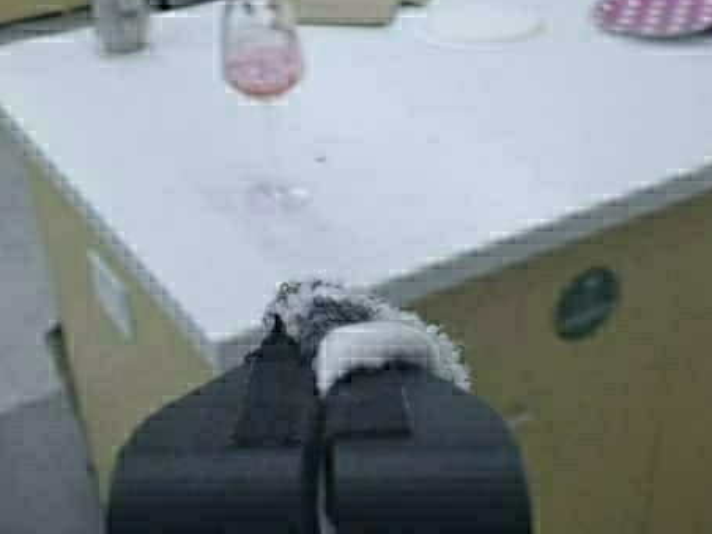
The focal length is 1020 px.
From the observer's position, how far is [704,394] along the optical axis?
4.341 feet

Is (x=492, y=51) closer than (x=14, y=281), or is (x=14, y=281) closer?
(x=492, y=51)

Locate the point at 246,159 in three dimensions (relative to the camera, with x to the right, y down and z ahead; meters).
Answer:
(-0.122, -0.119, 1.131)

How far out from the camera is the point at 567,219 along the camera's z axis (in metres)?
1.001

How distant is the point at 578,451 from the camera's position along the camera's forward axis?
123.1cm

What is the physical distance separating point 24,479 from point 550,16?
1.257 metres

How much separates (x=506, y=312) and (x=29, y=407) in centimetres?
134.4

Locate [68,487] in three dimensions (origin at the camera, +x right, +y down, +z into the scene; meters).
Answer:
(-0.531, 0.409, 1.871)

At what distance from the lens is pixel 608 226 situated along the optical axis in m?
1.035

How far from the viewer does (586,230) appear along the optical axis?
1021mm

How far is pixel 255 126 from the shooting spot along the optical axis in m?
1.207

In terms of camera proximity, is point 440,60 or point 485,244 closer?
point 485,244

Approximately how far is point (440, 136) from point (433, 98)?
4.49 inches

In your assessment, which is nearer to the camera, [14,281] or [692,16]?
[692,16]

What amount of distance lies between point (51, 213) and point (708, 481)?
97.4 centimetres

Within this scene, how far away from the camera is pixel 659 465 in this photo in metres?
1.339

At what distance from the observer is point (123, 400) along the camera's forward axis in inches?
49.32
